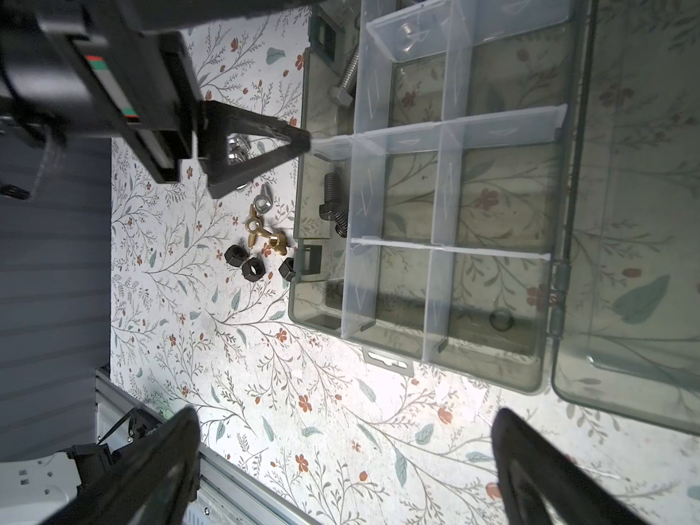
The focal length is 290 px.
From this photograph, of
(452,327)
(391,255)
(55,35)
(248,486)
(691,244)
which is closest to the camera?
(55,35)

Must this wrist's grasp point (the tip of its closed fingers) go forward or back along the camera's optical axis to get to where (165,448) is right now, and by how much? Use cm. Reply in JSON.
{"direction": "back", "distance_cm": 2.1}

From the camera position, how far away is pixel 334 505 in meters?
0.309

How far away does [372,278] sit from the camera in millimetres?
259

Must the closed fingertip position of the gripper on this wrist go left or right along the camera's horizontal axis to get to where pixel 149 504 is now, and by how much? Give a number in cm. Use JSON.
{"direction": "left", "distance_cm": 4.3}

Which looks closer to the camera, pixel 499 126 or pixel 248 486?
pixel 499 126

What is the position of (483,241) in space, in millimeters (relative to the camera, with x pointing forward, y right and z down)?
(226, 102, -16)

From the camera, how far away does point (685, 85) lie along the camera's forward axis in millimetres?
167

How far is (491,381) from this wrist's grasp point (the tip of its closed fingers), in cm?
12.6

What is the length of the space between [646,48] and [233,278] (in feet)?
1.370

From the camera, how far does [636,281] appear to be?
18.1 cm

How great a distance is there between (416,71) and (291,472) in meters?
0.407

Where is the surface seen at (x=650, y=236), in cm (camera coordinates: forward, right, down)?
(17.7, 17.9, -1.5)

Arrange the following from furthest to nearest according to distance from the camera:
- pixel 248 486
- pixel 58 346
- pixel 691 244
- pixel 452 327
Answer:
pixel 58 346 > pixel 248 486 > pixel 452 327 > pixel 691 244

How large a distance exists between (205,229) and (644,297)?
1.500 feet

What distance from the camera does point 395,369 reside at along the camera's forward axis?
22.8 centimetres

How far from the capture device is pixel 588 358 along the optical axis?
19.5 cm

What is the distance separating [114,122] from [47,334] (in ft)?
2.293

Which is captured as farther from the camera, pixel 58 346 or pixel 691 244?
pixel 58 346

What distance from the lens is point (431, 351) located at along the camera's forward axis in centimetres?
20.3

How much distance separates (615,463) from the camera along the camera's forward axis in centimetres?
19.0

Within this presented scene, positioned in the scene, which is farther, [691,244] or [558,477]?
[691,244]

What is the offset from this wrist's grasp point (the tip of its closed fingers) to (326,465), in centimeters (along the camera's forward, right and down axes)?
(21.8, -2.3, 15.0)

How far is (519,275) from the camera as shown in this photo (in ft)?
0.701

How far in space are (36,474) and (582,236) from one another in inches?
23.13

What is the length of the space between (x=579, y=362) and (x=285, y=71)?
1.225 ft

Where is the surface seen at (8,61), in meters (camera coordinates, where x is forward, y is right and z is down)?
(0.120, -0.143, -0.079)
